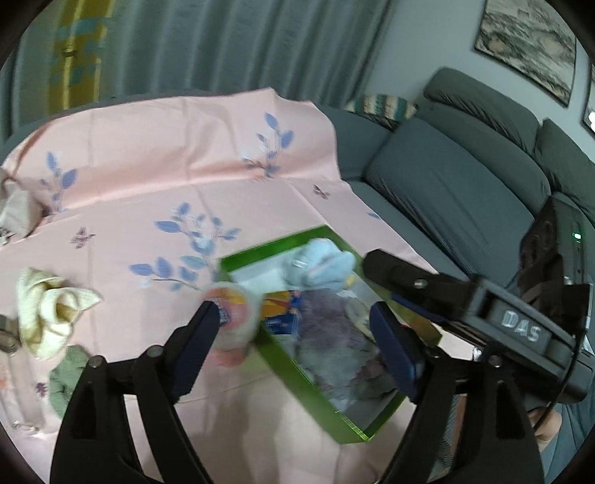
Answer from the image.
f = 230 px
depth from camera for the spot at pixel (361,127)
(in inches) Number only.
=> 31.3
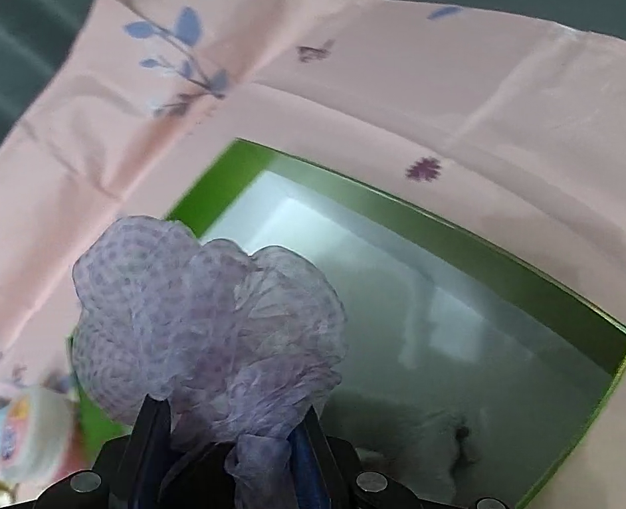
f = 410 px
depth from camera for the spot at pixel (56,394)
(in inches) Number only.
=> 7.7
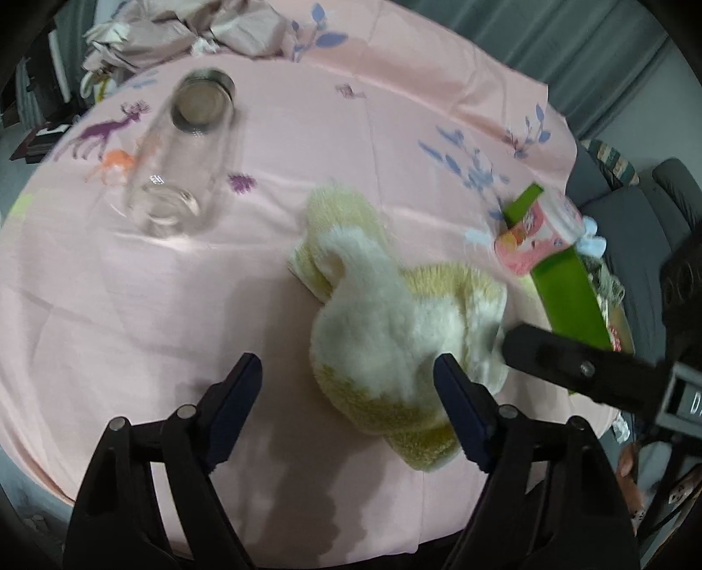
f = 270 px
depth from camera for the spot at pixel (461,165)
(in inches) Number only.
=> 13.8
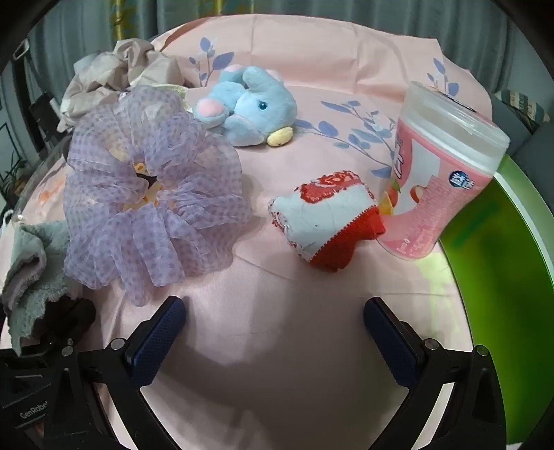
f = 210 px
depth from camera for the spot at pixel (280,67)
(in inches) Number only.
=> 14.5
